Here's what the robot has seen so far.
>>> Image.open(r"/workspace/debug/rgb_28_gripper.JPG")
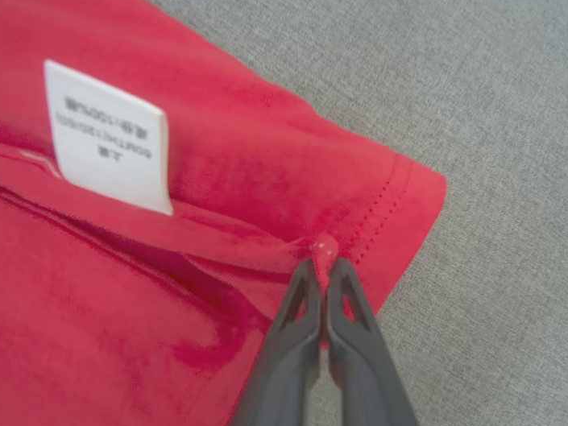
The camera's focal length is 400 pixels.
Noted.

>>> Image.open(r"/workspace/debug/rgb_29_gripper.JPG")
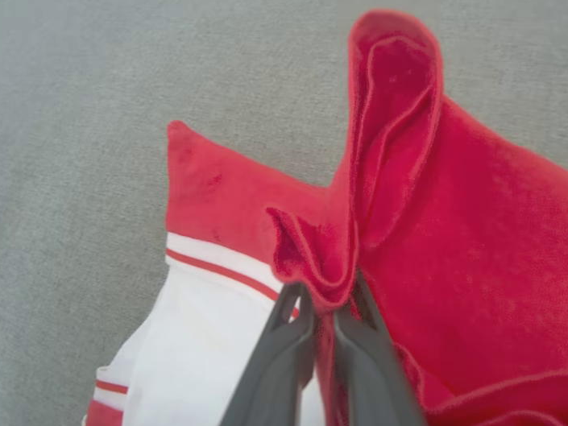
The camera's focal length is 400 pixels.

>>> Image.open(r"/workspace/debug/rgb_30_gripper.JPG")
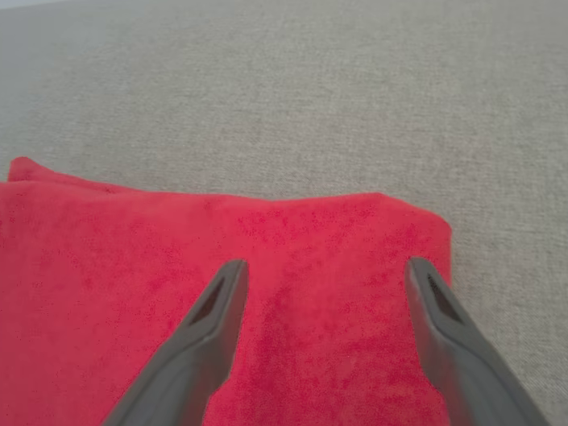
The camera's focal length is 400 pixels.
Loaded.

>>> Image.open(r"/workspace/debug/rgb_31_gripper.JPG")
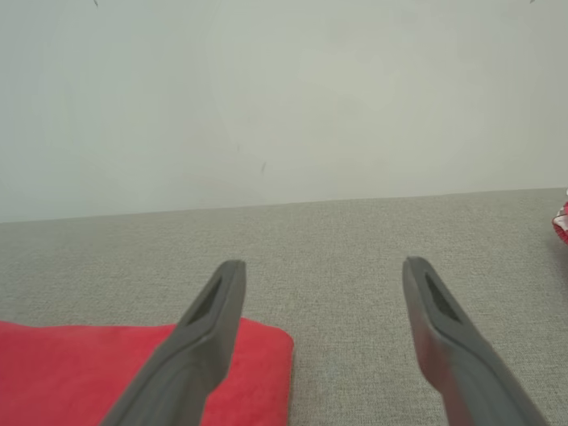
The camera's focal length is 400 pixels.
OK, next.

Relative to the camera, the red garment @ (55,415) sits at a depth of 18.5 centimeters.
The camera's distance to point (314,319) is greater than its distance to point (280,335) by 3.6 centimeters.
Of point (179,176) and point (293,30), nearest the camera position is point (293,30).
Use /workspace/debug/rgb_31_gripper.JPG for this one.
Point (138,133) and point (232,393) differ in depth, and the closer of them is point (232,393).
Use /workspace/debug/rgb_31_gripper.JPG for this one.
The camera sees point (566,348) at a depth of 20.8 centimeters.
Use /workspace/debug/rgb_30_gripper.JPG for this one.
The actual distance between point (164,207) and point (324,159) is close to 8.6 centimeters.
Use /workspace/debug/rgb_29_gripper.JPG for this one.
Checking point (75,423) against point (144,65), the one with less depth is point (75,423).
